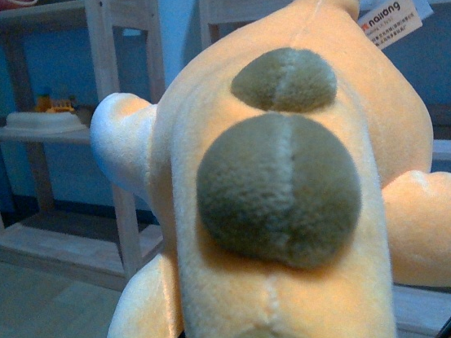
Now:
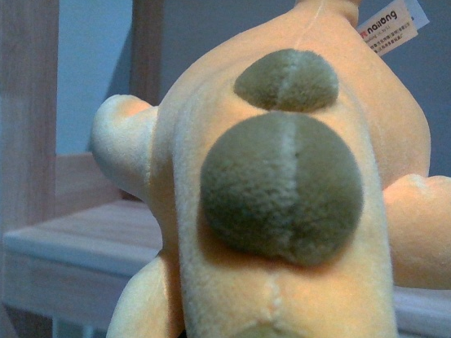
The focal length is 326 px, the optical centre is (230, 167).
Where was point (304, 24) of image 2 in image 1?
moved
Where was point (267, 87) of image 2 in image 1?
moved
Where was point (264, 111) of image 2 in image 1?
moved
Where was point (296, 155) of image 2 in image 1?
moved
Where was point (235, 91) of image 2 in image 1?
moved
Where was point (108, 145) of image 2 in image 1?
moved
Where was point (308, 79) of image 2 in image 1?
moved
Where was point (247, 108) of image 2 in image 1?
moved
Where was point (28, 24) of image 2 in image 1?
out of view
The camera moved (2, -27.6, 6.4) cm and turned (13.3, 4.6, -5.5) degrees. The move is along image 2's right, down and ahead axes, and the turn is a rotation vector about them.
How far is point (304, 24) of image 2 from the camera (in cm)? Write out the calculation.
Match in image 1: it moved, so can't triangulate
Depth ≈ 14.3 cm
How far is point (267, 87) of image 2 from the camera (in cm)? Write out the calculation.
Match in image 1: it moved, so can't triangulate
Depth ≈ 6.7 cm
